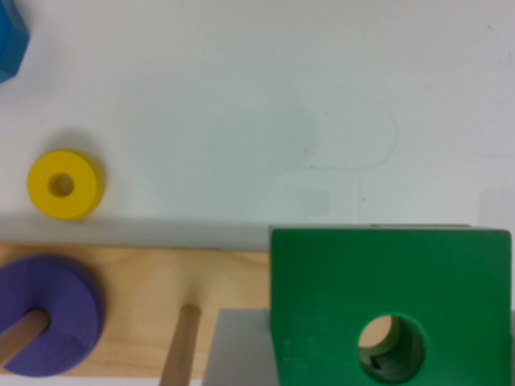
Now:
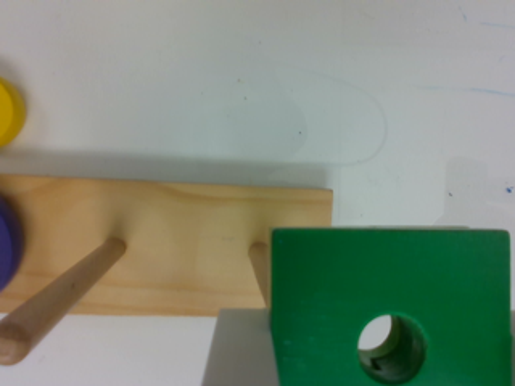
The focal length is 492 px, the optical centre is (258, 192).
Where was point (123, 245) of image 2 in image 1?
[198, 312]
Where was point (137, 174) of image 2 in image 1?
[208, 240]
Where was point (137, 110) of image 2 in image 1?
[209, 179]
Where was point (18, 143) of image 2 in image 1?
[97, 213]
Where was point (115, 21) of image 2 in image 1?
[188, 96]
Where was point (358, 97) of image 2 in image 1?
[420, 164]
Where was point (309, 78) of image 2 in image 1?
[373, 146]
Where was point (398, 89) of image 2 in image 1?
[460, 156]
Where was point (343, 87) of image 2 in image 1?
[406, 155]
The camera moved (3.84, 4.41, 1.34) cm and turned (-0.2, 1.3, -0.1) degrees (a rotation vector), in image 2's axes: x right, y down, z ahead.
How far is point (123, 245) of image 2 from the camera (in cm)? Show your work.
Same point in image 1: (198, 312)
Lens distortion: small
With the camera's turn undone = (198, 312) rotated by (0.2, -1.3, 0.1) degrees = (186, 310)
Shift in y = 310 - 245 = 65 px
Pixels from centre = 310 - 192 = 118 px
Depth = (focal length × move down - pixels from centre × move ahead) / shift = (492 × 4.41 - 118 × 1.34) / 65 = (2169.72 - 158.12) / 65 = 2011.6 / 65 = 30.9 cm
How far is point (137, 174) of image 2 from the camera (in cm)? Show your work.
Same point in image 1: (208, 240)
Lens distortion: small
With the camera's turn undone = (208, 240) rotated by (0.2, -1.3, 0.1) degrees = (197, 238)
Shift in y = 238 - 174 = 64 px
Pixels from centre = 238 - 192 = 46 px
Depth = (focal length × move down - pixels from centre × move ahead) / shift = (492 × 4.41 - 46 × 1.34) / 64 = (2169.72 - 61.64) / 64 = 2108.08 / 64 = 32.9 cm
